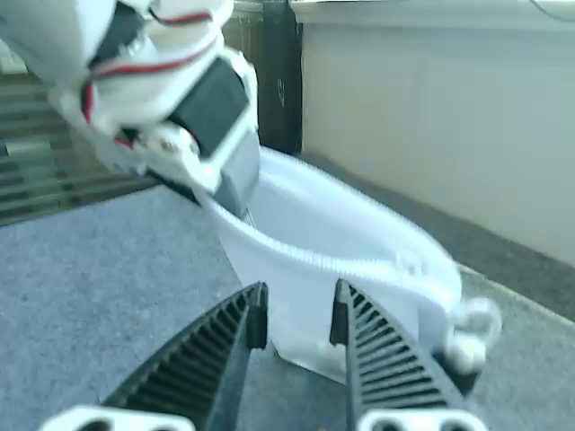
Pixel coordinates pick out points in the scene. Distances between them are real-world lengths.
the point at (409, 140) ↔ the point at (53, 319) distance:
45.9 centimeters
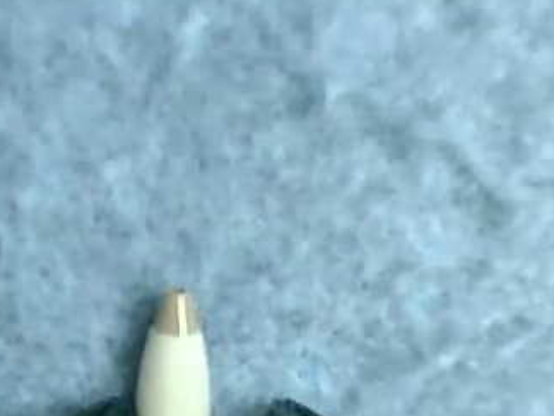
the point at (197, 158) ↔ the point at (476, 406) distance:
6.3 centimeters
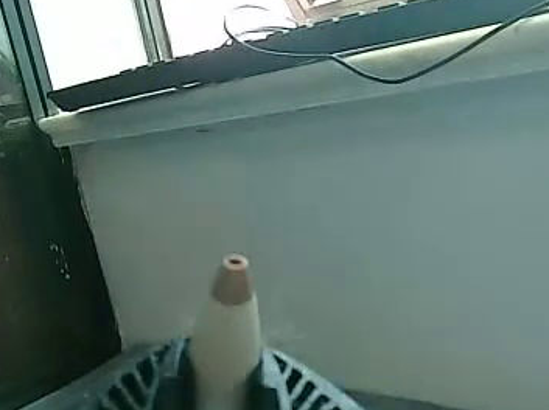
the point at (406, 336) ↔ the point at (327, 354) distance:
8.3 centimeters
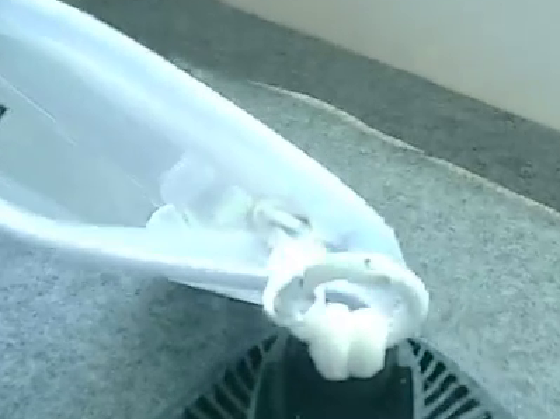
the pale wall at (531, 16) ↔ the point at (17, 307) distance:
36.0 centimeters
